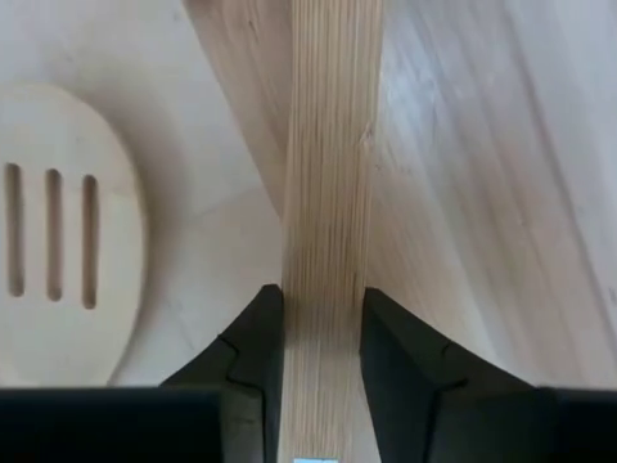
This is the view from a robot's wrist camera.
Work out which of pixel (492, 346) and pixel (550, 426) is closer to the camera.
pixel (550, 426)
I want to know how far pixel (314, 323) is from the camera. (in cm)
about 9.3cm
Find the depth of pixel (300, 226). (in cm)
about 8.8cm
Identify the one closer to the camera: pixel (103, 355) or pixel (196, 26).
pixel (196, 26)
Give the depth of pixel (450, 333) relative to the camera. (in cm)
about 13.0cm
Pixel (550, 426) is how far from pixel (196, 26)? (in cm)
about 11.6cm
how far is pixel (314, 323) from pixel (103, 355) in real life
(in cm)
about 8.3cm
